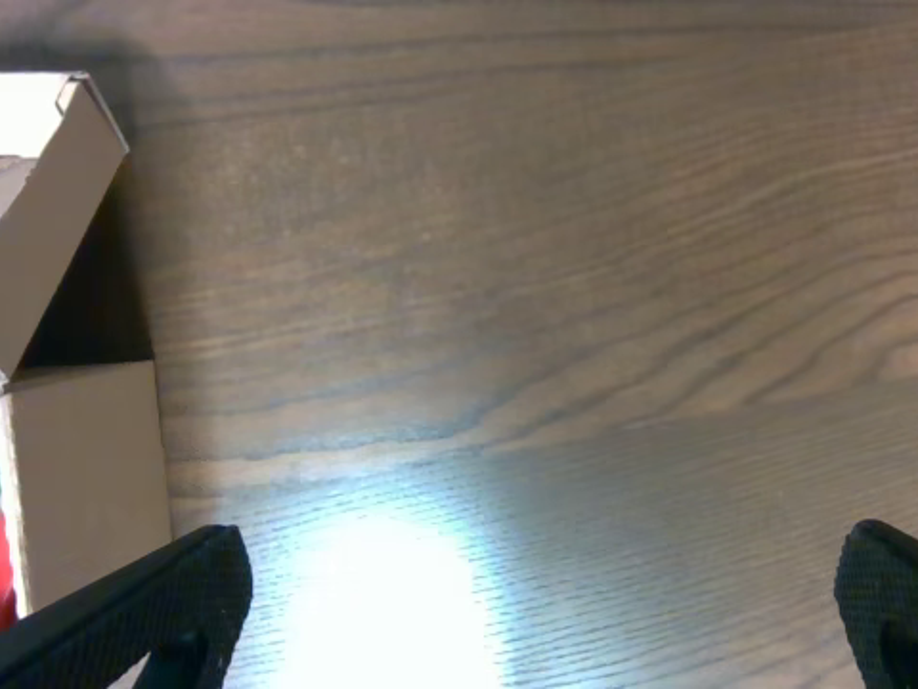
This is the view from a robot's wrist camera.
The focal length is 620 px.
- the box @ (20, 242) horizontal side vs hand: left
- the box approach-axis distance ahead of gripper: 160 mm
